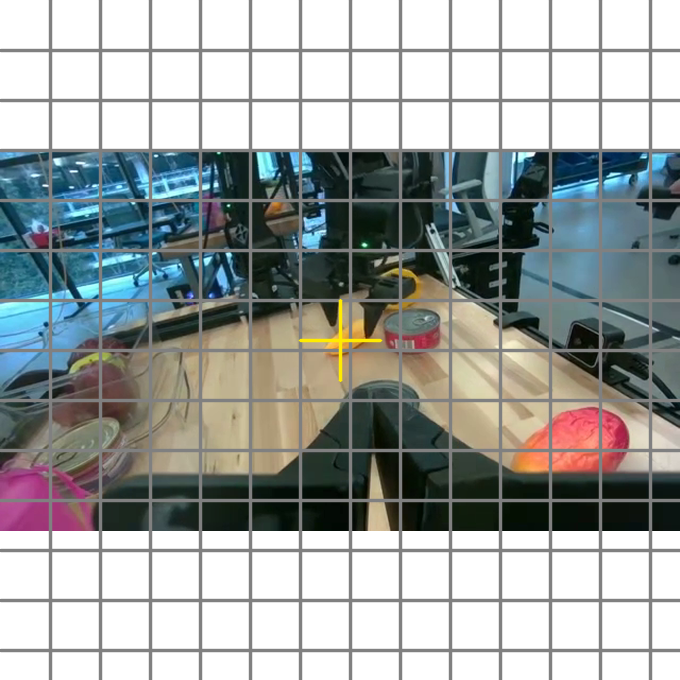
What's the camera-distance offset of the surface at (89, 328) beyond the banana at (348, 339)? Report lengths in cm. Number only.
13.2
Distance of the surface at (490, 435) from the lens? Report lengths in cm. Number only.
34.4
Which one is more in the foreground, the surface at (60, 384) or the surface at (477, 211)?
surface at (60, 384)
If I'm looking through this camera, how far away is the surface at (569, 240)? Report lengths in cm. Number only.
306.9
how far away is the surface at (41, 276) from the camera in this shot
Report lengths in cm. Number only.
387.5
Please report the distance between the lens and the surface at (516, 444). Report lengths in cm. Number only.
33.0
